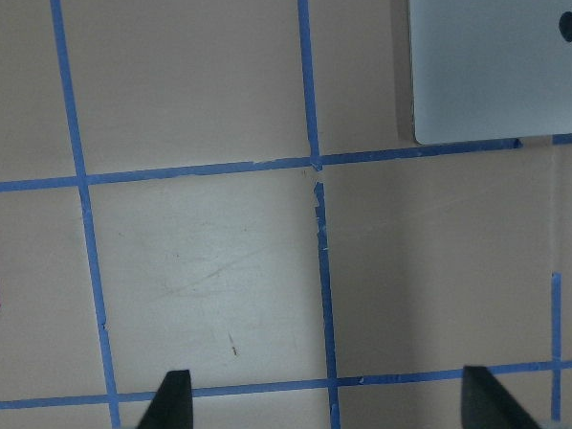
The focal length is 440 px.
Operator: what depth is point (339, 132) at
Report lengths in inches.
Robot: 17.6 inches
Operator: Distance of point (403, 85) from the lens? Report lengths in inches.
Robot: 17.3 inches
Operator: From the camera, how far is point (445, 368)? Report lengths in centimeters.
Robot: 47.8 centimeters
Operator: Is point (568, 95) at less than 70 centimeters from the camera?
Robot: yes
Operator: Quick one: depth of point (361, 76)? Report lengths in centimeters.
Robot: 43.9 centimeters
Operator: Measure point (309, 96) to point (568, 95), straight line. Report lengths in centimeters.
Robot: 25.3 centimeters
